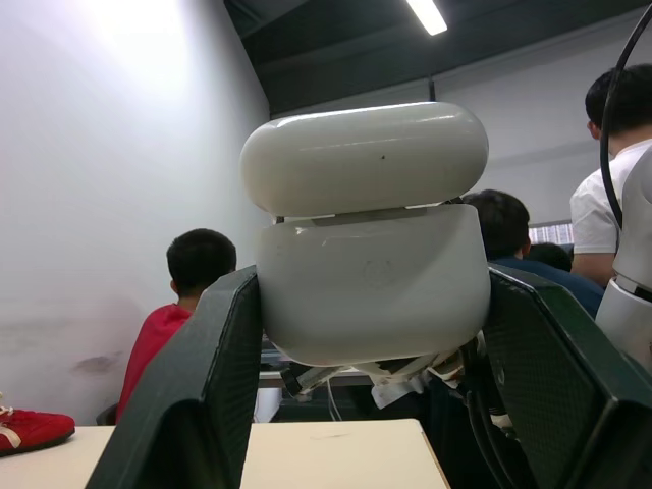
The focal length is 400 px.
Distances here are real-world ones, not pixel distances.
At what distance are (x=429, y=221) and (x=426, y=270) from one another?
0.036 feet

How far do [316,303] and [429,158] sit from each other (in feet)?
0.126

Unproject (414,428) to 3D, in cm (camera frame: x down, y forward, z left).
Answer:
(28.9, 64.1, -14.4)

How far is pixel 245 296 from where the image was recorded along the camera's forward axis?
0.275 ft

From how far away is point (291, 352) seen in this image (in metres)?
0.091

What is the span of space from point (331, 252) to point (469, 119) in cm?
4.0

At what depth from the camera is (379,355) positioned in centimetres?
8.8

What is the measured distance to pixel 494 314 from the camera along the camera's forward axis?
91 millimetres

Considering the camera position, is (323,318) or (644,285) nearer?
(323,318)

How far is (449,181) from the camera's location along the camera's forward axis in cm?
8.5

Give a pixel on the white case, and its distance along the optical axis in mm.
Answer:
(367,280), 87 mm

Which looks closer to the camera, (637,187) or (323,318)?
(323,318)

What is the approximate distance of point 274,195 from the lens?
0.283 feet

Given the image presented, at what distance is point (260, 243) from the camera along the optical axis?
0.307 ft

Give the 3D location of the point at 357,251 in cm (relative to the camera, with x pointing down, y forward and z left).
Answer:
(0.1, 8.8, -0.7)

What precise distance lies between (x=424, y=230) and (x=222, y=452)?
5.8 centimetres

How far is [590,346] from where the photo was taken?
62mm

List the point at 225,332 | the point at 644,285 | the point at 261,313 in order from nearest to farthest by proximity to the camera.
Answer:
1. the point at 225,332
2. the point at 261,313
3. the point at 644,285
